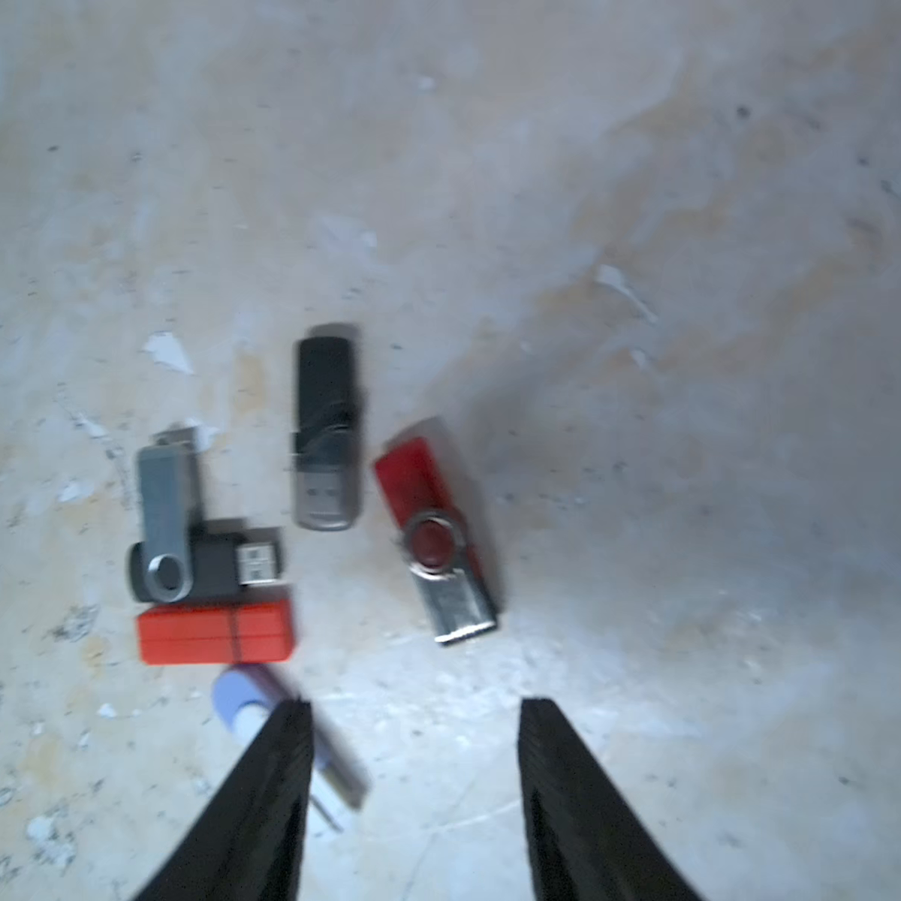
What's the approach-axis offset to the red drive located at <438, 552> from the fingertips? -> Close to 5.2 centimetres.
